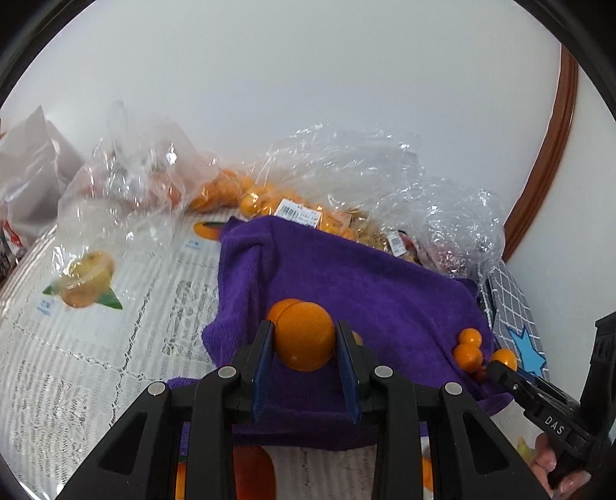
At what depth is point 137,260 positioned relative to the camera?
0.18 metres

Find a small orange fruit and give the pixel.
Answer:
(505,358)

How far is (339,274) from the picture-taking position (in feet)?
0.91

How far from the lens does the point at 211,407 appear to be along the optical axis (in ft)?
0.19

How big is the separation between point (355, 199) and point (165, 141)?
0.919 ft

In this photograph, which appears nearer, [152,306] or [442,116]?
[152,306]

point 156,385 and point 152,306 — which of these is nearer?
point 156,385

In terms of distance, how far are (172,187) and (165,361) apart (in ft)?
0.58

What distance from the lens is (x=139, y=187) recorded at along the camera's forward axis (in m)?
0.19

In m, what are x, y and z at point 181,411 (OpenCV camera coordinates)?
(-0.042, 0.050, 0.062)

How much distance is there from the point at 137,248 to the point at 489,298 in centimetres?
53.1

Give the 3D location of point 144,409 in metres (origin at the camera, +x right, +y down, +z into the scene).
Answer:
(-0.051, 0.045, 0.053)

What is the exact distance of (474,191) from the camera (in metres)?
0.28

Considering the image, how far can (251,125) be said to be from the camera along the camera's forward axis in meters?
0.32

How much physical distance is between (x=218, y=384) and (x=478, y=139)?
1.984 ft

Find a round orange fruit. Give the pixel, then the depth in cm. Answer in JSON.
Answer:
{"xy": [305, 335], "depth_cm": 10.8}

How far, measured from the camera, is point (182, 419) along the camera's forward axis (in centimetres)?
6.3

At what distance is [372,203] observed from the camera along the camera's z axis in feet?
1.17

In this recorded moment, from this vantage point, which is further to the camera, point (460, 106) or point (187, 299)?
point (460, 106)
